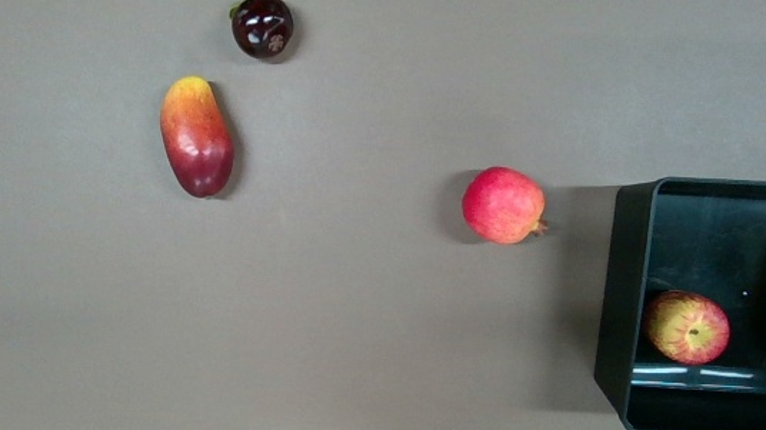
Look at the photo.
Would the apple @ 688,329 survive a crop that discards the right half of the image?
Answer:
no
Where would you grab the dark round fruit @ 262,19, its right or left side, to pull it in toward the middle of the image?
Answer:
right
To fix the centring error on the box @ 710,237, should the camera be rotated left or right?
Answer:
right
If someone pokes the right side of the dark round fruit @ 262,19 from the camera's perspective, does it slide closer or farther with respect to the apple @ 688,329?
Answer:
farther
